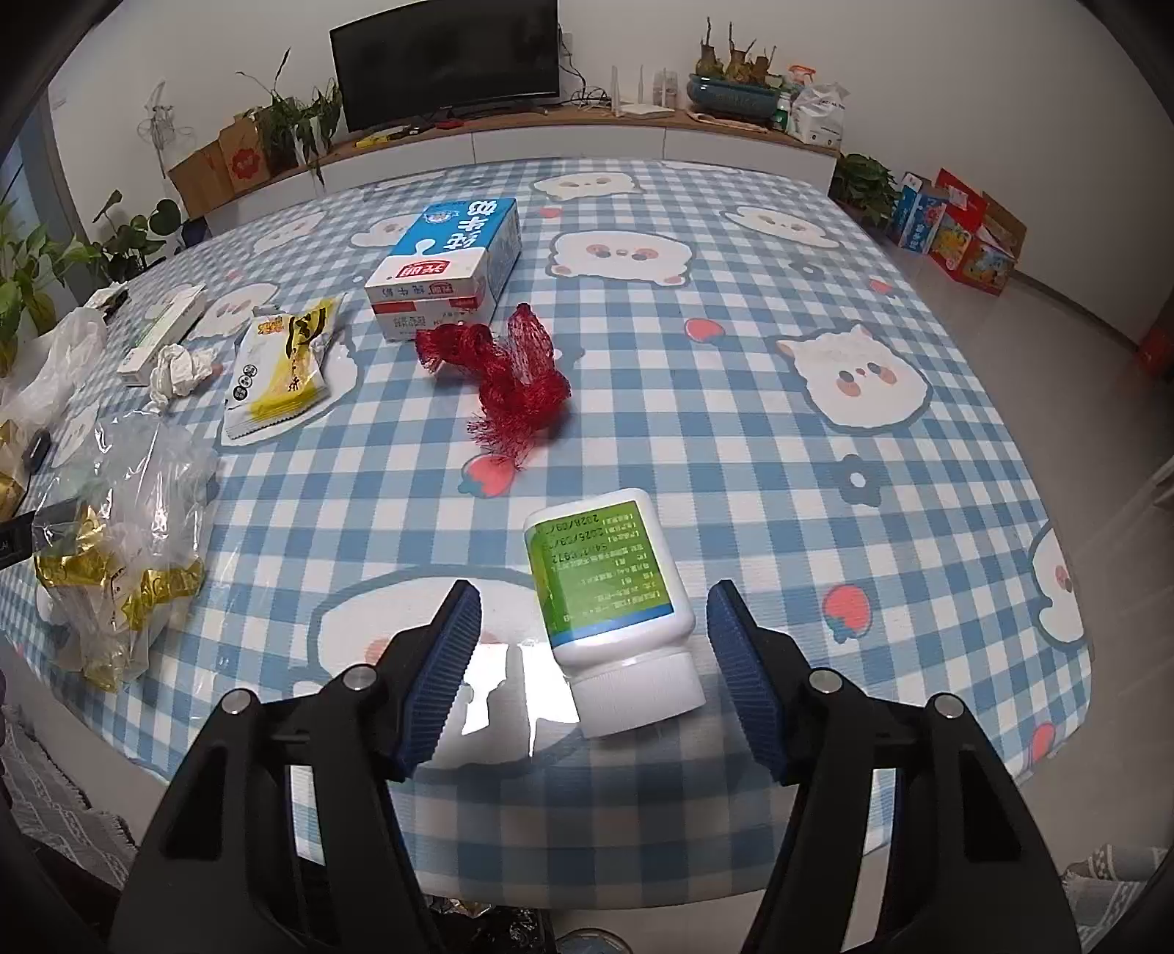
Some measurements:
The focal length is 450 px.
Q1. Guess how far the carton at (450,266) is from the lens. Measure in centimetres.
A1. approx. 21.0 centimetres

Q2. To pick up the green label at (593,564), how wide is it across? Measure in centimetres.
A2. approx. 3.4 centimetres

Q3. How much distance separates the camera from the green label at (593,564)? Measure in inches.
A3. approx. 4.8 inches

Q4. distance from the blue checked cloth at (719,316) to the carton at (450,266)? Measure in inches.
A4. approx. 6.2 inches

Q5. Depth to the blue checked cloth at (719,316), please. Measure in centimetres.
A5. approx. 25.2 centimetres

